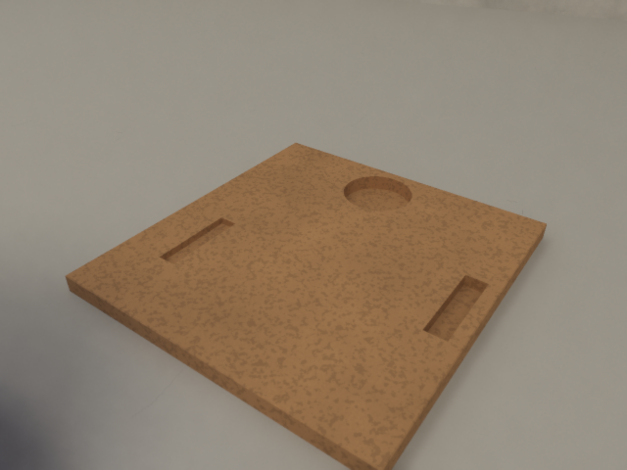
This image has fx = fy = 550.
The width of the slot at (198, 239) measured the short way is 9 millimeters.
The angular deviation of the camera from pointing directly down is 55 deg.
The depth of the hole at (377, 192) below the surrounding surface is 8 millimeters.
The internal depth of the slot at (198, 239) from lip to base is 3 millimeters.
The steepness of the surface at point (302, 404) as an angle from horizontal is 0 deg.
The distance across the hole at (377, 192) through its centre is 37 millimeters.
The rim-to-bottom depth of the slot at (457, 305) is 6 millimeters.
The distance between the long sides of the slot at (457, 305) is 11 millimeters.
